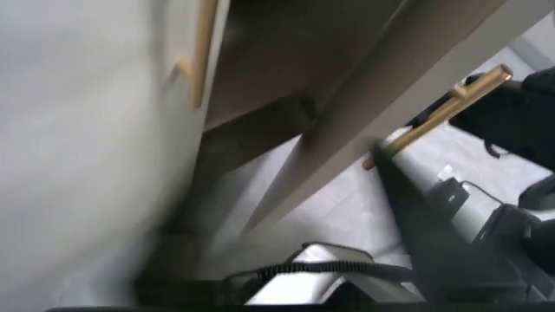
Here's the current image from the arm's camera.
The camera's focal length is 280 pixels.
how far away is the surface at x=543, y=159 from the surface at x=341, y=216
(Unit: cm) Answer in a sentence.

The surface at x=341, y=216 and the surface at x=543, y=159 sit about 71.4 centimetres from each other.

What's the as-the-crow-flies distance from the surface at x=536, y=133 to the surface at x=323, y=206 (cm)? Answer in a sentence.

Taking depth into account, the surface at x=536, y=133 and the surface at x=323, y=206 are 70.0 centimetres apart.

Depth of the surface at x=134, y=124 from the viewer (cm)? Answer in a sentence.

Looking through the camera, the surface at x=134, y=124 is about 26.0 centimetres away.

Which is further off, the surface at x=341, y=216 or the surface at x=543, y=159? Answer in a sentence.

Checking the surface at x=341, y=216 against the surface at x=543, y=159, the farther from the camera turns out to be the surface at x=341, y=216.

